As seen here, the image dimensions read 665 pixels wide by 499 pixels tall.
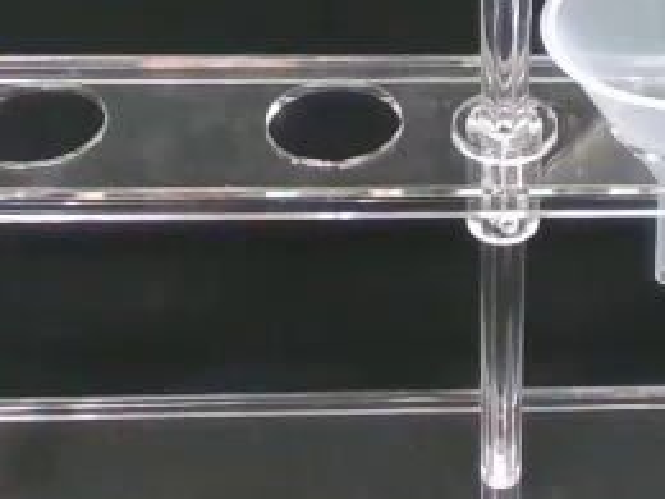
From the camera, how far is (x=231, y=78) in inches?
21.22

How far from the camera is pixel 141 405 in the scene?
677 millimetres

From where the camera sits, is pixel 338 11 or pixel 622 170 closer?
pixel 622 170

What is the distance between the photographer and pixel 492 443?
604mm

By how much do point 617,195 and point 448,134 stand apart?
0.199 ft

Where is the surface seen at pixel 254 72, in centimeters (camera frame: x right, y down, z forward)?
(-2.7, -6.1, 54.2)

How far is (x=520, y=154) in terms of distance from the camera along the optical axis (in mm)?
499

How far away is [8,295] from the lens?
734 millimetres

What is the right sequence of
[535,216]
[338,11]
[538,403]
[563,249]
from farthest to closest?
[338,11] → [563,249] → [538,403] → [535,216]

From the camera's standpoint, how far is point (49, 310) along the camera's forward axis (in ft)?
2.375

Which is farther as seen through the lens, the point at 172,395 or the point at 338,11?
the point at 338,11

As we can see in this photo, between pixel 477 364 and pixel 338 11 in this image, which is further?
pixel 338 11

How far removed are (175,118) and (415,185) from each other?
0.086 metres

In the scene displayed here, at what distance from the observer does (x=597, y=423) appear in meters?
0.651

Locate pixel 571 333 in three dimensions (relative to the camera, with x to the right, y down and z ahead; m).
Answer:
(0.107, 0.038, 0.694)

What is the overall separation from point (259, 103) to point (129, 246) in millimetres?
242

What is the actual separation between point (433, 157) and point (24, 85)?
14.2 cm

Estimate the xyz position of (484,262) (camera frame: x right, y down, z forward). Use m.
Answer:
(0.053, 0.005, 0.546)

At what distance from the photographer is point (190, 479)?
64.3 cm

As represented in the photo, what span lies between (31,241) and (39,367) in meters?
0.084

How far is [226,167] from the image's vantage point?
50.1 centimetres

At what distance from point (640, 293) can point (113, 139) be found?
29.4 cm

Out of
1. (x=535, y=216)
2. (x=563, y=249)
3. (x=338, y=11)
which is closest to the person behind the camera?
(x=535, y=216)
